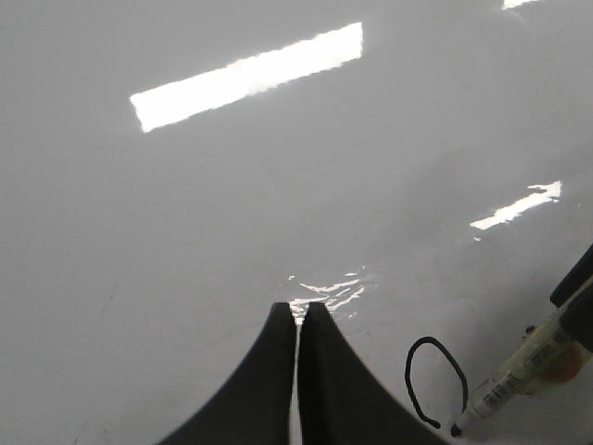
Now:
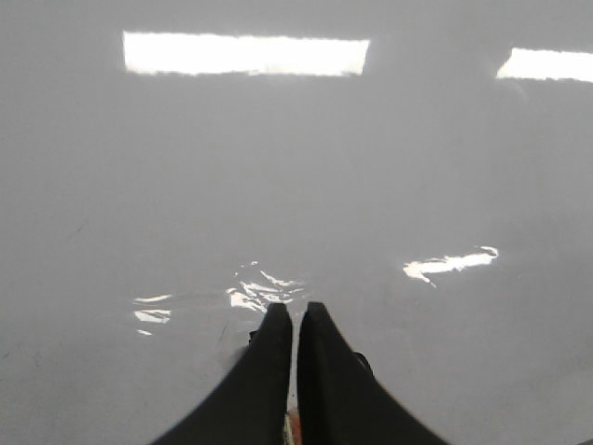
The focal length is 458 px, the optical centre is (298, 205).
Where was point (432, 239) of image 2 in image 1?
[470, 196]
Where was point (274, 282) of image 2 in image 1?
[317, 290]
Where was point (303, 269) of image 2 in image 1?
[343, 268]
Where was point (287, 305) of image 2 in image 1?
[338, 310]
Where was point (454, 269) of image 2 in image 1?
[505, 219]
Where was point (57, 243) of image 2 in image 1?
[93, 316]
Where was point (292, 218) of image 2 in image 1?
[316, 221]
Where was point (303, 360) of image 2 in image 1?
on the gripper
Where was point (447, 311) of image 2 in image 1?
[510, 266]
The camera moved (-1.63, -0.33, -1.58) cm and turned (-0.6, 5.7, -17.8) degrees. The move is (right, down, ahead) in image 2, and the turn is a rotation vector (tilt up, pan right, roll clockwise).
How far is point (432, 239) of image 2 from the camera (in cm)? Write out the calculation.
Same point in image 1: (470, 196)
Lens distortion: small
Corrected for the turn = (470, 196) rotated by (0.6, -5.7, 17.8) degrees = (416, 236)
Shift in x = 416 − 432 = -16 px
Pixels from centre = 416 − 298 = 118 px
Depth = (focal length × move right − pixels from centre × move ahead) / shift = (458 × (-1.63) − 118 × (-1.58)) / (-16) = (-746.54 − (-186.44)) / (-16) = -560.1 / (-16) = 35.0 cm
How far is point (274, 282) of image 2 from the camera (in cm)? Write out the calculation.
Same point in image 1: (317, 290)
Lens distortion: small
Corrected for the turn = (317, 290) rotated by (0.6, -5.7, 17.8) degrees = (246, 280)
Shift in x = 246 − 274 = -28 px
Pixels from centre = 246 − 298 = -52 px
Depth = (focal length × move right − pixels from centre × move ahead) / shift = (458 × (-1.63) − (-52) × (-1.58)) / (-28) = (-746.54 − 82.16) / (-28) = -828.7 / (-28) = 29.6 cm
